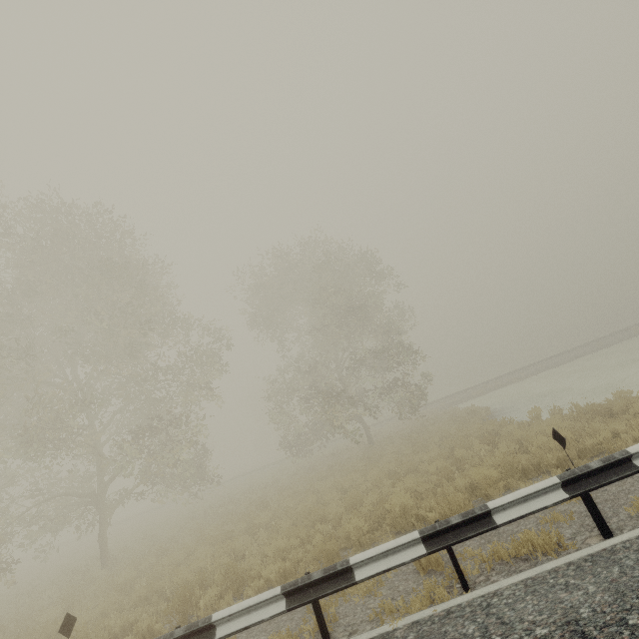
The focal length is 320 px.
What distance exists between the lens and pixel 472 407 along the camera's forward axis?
19.6 metres

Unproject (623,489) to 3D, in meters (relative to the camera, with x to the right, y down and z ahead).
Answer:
(5.08, 2.85, 5.34)

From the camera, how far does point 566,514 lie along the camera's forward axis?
525 cm

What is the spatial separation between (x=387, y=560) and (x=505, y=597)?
1368mm

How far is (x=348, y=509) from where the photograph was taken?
9.46 meters

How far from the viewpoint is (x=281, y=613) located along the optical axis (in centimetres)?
420

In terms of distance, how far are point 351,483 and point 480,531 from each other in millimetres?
9038

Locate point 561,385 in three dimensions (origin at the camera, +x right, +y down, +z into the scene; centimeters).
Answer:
(1577, 433, 2081)

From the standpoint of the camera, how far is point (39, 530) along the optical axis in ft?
51.1

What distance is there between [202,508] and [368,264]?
2118cm

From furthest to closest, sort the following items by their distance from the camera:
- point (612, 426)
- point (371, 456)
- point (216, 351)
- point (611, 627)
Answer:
1. point (216, 351)
2. point (371, 456)
3. point (612, 426)
4. point (611, 627)

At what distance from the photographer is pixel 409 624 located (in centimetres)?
387

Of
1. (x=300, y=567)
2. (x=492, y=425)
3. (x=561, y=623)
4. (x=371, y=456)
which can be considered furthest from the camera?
(x=371, y=456)

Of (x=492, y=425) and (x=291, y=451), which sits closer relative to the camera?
(x=492, y=425)

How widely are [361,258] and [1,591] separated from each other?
99.1 feet

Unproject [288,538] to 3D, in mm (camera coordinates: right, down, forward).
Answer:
(-863, 6013, 8766)

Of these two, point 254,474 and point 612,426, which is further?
point 254,474

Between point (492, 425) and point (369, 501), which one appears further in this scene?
point (492, 425)

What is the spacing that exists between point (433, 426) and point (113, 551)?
19.8m

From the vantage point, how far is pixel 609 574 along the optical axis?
11.3ft

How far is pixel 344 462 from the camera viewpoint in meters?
18.9

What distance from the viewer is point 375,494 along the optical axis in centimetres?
943
